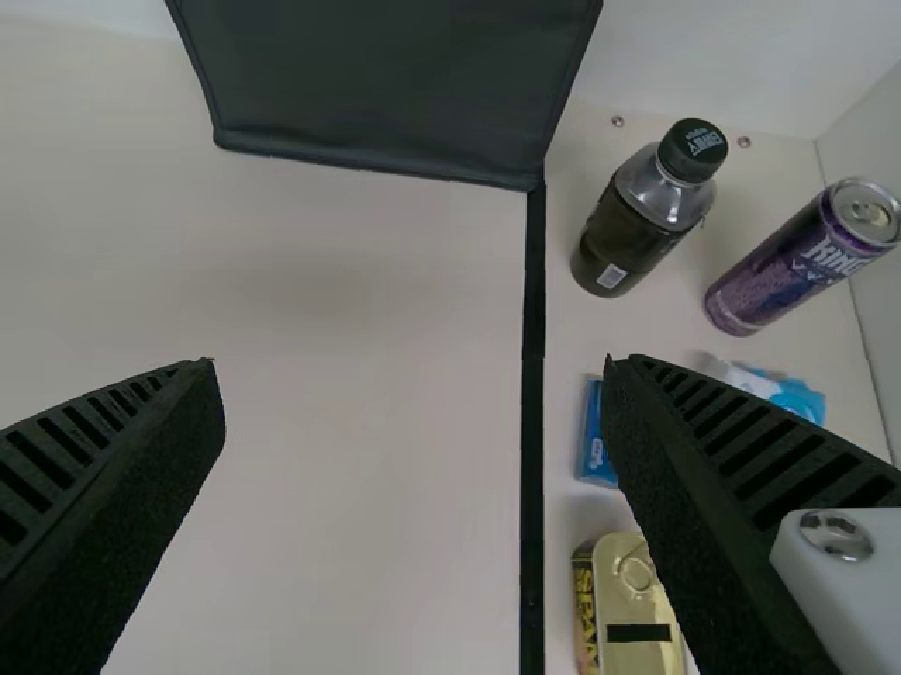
Is the purple can located at column 846, row 228 positioned on the right or on the left of the black strip located at column 537, row 200, as seen in the image? Return JSON. Answer: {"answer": "right"}
Is the purple can located at column 846, row 228 farther from or closer to the camera than the black strip located at column 537, row 200? State which. Return JSON. Answer: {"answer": "closer"}
Taking the bottle located at column 658, row 196 as reference, does the purple can located at column 846, row 228 lie to the right or left of it in the picture? Return JSON. Answer: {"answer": "right"}
Hey, quick question: would the bottle located at column 658, row 196 be too wide for the gripper if the fingers open to 0.028 meters? Return JSON. Answer: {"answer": true}
